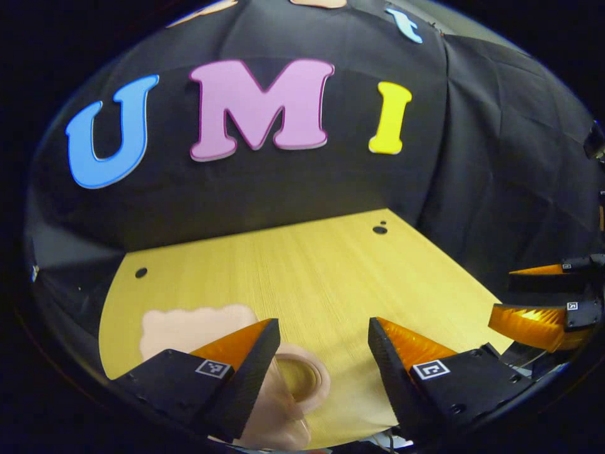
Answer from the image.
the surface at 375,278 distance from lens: 50.9 centimeters
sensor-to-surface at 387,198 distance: 74.9 centimeters
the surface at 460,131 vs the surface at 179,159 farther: The surface at 460,131
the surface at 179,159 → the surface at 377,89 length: 60.5 centimeters
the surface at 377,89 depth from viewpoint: 44.5 centimeters
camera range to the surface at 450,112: 54.8 centimeters
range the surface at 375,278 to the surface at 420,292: 13.5 centimeters
